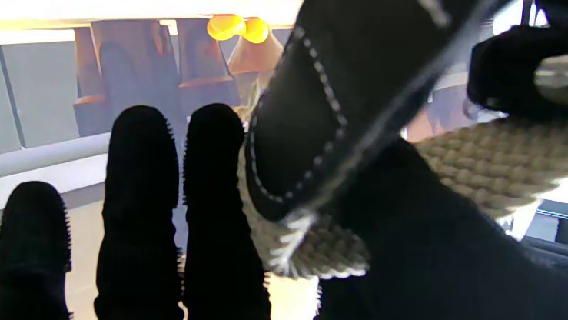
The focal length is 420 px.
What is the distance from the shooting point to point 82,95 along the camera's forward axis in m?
0.364

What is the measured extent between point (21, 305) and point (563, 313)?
0.368 ft

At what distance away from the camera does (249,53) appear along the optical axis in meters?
0.519

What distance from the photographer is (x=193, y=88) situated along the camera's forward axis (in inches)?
17.94

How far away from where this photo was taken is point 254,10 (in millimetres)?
515

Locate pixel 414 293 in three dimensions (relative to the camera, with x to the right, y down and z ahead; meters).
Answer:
(0.020, 0.021, 0.070)

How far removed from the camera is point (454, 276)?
7.0 cm

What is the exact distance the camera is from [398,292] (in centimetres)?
7.1

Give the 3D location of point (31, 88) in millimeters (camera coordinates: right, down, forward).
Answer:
(-215, -62, 329)

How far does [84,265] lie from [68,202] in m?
0.063

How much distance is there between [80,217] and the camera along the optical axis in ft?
1.193

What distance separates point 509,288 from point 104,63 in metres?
0.388

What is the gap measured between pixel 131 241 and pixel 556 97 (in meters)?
0.113

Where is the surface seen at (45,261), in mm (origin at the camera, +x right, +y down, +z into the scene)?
(-64, 27, 102)

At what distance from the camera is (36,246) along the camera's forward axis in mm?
102

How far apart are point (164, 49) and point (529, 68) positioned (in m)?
0.369

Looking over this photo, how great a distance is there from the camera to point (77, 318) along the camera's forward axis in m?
0.367
